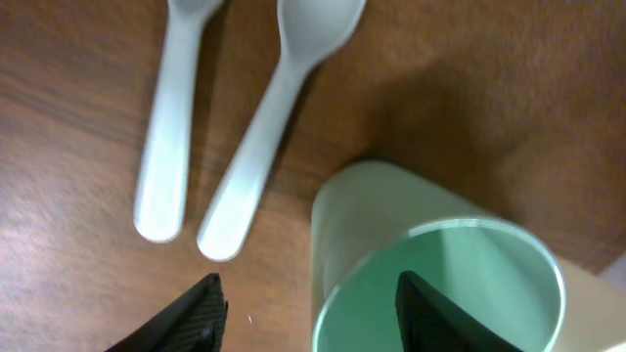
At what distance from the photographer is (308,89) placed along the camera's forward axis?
0.15m

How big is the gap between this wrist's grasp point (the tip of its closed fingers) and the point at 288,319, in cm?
10.8

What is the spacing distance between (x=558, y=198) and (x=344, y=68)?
0.479 feet

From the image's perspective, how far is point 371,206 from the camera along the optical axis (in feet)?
0.34

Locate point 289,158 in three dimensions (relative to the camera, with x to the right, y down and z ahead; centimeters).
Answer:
(-1.3, -0.9, 15.6)

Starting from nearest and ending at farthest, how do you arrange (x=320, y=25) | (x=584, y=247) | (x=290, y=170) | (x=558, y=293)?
(x=558, y=293), (x=320, y=25), (x=290, y=170), (x=584, y=247)

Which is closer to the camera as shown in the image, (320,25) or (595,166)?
(320,25)

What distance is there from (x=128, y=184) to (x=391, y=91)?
133 millimetres

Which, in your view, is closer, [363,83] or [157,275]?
[363,83]

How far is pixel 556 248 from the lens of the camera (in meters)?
0.19

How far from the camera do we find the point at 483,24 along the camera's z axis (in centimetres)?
14.5

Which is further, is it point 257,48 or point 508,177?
point 508,177

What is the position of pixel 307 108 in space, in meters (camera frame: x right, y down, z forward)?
(-0.003, -0.032, 0.149)

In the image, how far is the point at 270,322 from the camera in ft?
0.62

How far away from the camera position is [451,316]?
0.217ft

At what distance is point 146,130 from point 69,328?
4.90 inches

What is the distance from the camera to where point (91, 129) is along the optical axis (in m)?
0.14

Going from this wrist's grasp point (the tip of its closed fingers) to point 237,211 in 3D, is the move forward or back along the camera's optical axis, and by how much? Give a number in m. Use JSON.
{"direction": "forward", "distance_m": 0.062}

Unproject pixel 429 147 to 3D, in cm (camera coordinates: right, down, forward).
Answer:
(5.9, -1.5, 16.2)

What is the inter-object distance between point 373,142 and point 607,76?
0.408 feet

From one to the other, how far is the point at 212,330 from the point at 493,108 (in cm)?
15.8

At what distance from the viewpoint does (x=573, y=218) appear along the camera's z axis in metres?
0.19

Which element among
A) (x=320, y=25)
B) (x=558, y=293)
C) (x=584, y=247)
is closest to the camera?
(x=558, y=293)

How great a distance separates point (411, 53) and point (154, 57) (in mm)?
113

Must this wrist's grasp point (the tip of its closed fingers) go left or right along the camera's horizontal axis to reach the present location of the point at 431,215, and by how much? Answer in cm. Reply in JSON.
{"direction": "right", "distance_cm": 3.1}

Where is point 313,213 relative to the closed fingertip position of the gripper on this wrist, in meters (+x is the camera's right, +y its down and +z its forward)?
(0.000, -0.015, 0.064)

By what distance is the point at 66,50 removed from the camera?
0.426 ft
